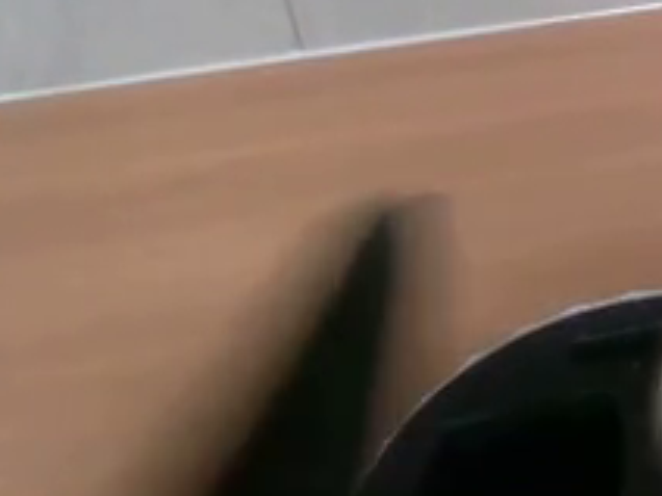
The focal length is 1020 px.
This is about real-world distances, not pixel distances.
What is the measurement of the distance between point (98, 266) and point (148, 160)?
84mm

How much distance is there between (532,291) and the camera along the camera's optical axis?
18.98 inches

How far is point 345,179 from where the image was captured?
0.569 meters

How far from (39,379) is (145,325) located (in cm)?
5.0

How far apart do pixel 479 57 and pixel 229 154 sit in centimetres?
16.5

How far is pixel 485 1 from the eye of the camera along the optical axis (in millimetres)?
668

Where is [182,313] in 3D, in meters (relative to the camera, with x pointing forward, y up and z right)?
(0.514, -0.031, -0.066)

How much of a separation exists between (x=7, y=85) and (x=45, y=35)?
0.042 meters

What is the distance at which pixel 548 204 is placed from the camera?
0.526 metres

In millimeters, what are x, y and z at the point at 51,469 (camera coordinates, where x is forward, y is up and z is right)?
(458, -92, -111)

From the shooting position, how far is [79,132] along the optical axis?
0.638 meters

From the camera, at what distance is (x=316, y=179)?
0.573 meters

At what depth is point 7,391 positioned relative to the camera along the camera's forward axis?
496 mm

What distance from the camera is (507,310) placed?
0.476 metres

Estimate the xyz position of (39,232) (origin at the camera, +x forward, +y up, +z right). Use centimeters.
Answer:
(57.5, 0.8, -14.4)

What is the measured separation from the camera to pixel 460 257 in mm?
507
